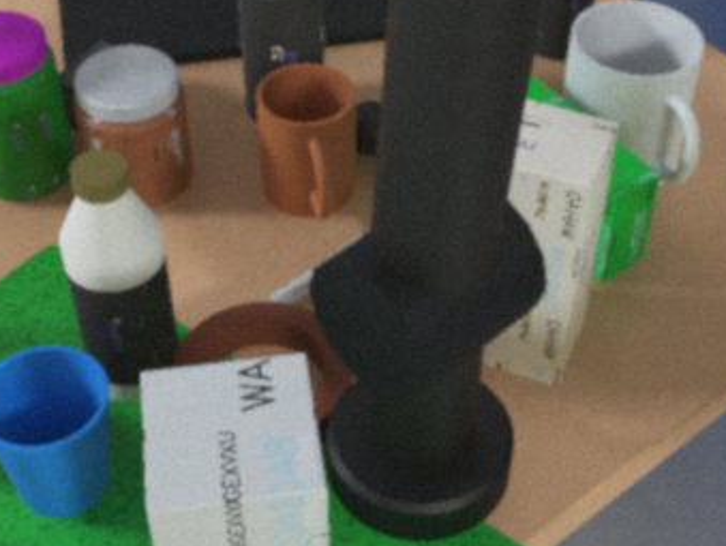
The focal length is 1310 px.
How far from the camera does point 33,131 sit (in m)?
0.879

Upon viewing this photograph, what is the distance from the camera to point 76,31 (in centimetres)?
104.5

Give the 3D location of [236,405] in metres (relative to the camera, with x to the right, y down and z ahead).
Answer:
(-0.053, 0.056, 0.557)

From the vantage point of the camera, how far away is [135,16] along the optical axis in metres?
1.060

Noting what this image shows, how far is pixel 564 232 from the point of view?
717mm

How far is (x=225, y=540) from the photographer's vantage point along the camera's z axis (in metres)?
0.543

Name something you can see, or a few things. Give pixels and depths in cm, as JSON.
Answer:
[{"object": "cup", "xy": [46, 414], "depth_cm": 75.6}, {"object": "jar", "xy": [279, 7], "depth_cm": 89.1}]

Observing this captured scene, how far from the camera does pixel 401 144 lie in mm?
554

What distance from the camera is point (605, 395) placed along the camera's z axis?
806 mm

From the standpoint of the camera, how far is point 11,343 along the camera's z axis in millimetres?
835

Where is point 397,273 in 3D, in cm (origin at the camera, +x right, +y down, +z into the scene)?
(1.6, 0.0, 60.9)
